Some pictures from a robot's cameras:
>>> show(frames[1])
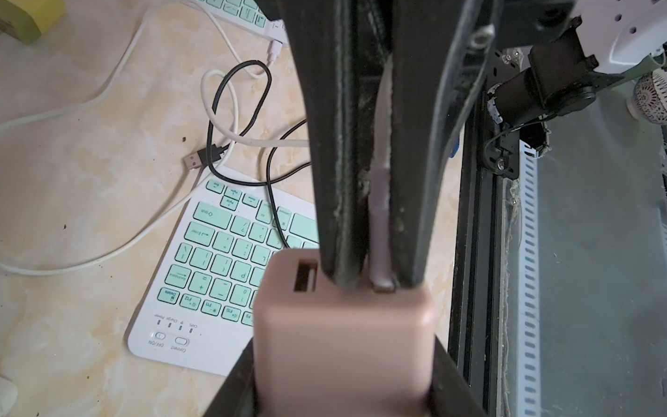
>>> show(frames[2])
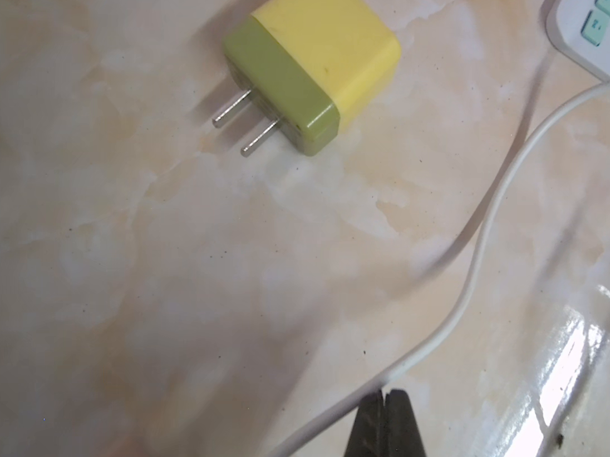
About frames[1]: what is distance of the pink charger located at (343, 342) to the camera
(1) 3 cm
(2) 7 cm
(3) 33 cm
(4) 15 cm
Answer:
2
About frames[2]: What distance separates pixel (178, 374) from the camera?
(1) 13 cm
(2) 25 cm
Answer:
1
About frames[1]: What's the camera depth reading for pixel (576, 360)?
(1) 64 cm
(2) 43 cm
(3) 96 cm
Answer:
2
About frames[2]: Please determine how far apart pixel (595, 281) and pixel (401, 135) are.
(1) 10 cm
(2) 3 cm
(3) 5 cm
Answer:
1
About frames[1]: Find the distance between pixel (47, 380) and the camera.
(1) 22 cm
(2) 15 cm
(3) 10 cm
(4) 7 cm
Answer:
1
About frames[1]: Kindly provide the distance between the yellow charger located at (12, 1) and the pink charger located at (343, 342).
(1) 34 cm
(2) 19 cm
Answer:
1
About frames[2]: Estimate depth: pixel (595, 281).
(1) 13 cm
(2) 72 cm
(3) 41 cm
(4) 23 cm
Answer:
1
